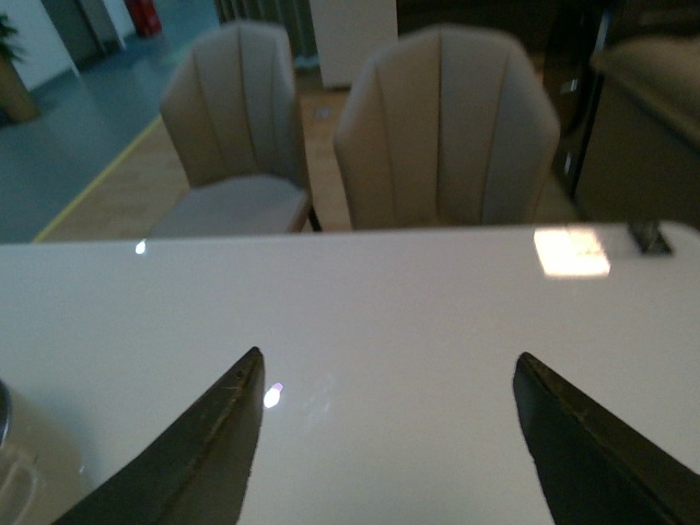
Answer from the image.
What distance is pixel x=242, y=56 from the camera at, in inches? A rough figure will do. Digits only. 47
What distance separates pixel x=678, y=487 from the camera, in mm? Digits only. 63
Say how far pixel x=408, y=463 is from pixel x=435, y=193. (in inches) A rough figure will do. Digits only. 28
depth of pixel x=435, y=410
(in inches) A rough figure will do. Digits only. 21
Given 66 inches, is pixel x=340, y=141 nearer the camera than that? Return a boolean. True
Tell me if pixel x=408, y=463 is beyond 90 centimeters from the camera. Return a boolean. False
